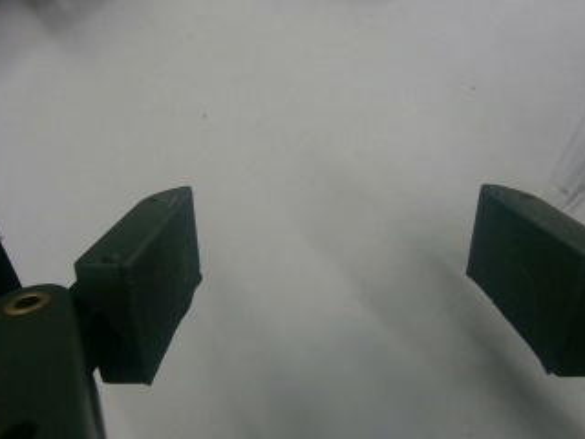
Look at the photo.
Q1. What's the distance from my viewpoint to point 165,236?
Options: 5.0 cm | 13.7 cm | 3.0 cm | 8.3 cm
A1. 8.3 cm

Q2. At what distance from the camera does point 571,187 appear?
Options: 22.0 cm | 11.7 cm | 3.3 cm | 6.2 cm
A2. 11.7 cm

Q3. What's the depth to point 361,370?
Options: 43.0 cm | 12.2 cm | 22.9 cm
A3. 12.2 cm

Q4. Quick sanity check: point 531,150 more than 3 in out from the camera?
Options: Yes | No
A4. Yes

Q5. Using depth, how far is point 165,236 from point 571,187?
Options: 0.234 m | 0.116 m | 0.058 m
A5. 0.116 m

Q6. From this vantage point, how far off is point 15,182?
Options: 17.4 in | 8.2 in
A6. 8.2 in

